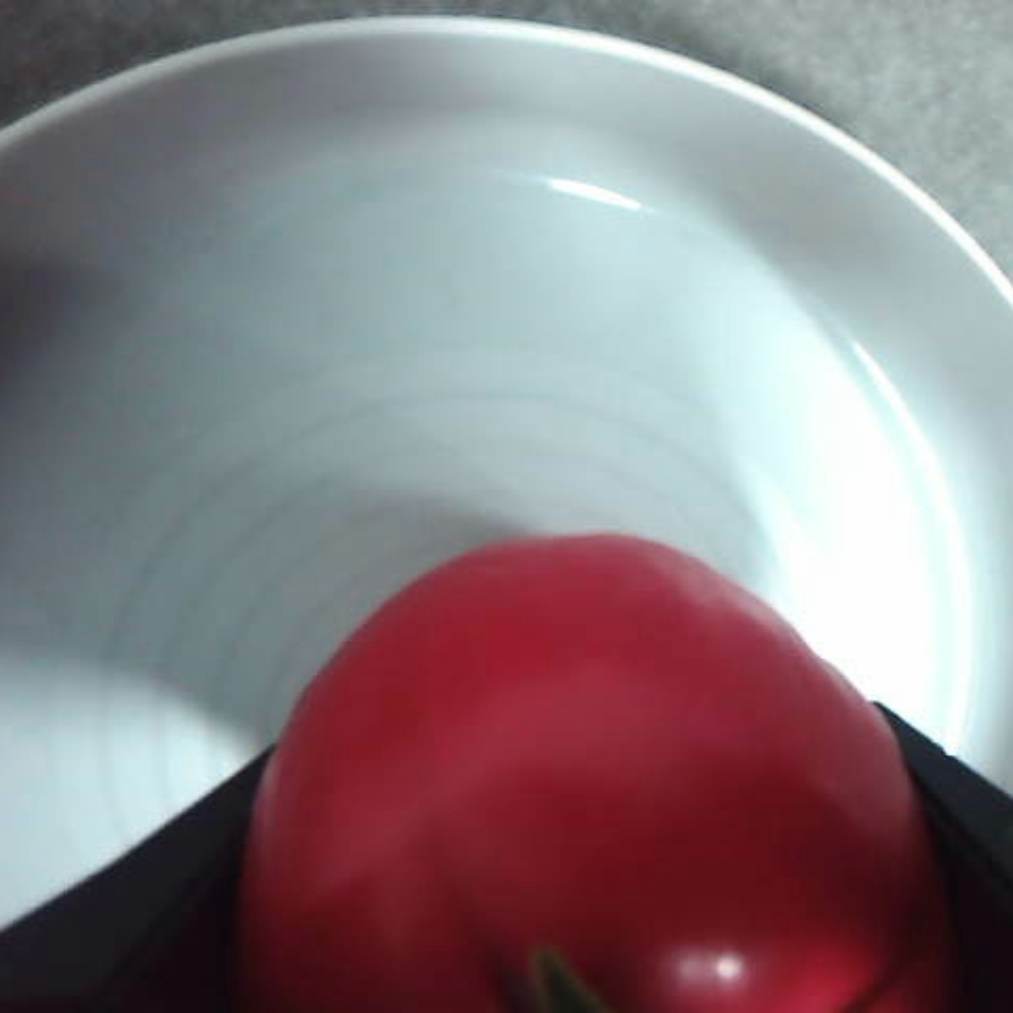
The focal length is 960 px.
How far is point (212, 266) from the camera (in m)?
0.108
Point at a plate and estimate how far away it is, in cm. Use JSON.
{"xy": [302, 315], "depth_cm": 11.4}
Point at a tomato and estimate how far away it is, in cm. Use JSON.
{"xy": [575, 750], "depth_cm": 7.9}
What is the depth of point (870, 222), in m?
0.111
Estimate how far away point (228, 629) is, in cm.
12.5
